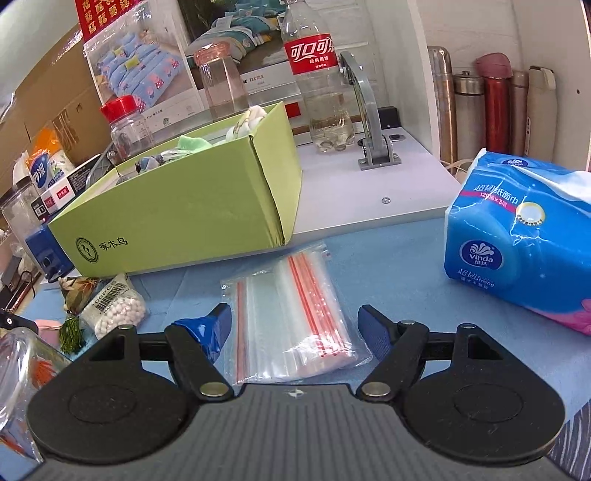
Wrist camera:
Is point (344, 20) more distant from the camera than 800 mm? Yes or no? no
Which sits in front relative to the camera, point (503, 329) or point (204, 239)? point (503, 329)
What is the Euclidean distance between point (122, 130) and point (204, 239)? 294 mm
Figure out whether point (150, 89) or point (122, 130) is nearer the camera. point (122, 130)
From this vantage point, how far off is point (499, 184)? 127 mm
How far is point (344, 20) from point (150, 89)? 368 mm
